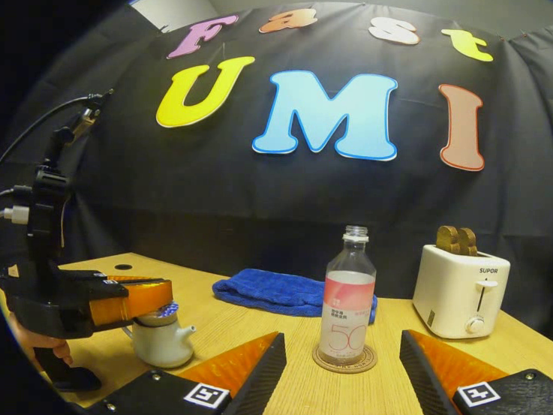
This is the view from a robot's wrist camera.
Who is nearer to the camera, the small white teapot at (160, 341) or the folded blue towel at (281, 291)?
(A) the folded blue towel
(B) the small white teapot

(B)

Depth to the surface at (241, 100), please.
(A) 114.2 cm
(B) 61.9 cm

(B)

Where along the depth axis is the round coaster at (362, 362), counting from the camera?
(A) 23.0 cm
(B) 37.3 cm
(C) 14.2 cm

(A)

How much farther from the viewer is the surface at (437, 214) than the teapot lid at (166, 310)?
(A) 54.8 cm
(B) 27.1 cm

(B)

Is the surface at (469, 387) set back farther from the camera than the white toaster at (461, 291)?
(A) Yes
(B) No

(B)

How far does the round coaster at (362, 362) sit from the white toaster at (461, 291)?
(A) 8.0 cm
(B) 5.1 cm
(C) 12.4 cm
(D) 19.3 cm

(D)

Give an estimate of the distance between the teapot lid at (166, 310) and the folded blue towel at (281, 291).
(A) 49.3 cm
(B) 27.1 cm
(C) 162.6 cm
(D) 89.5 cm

(B)

